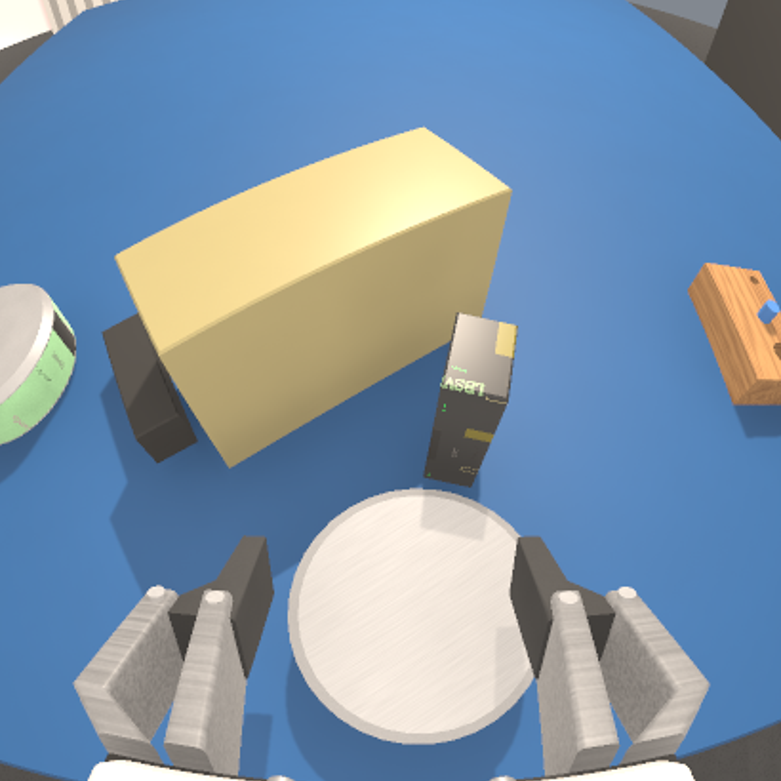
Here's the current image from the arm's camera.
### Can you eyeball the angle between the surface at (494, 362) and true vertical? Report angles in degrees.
90

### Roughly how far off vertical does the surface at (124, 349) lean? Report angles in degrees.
90

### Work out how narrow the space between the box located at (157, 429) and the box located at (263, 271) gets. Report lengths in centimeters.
0.5

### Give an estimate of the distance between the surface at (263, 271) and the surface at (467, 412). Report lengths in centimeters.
7.6

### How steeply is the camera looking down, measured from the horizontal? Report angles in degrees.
58

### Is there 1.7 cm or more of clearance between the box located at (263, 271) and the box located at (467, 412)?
yep

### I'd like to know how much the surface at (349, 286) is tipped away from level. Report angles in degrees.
90

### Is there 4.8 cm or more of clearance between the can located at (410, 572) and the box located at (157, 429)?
yep

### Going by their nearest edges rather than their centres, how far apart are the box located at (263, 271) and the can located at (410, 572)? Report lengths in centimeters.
5.2

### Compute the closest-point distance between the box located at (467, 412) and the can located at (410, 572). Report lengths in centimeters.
1.6

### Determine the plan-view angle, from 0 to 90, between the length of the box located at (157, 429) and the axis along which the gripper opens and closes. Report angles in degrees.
58

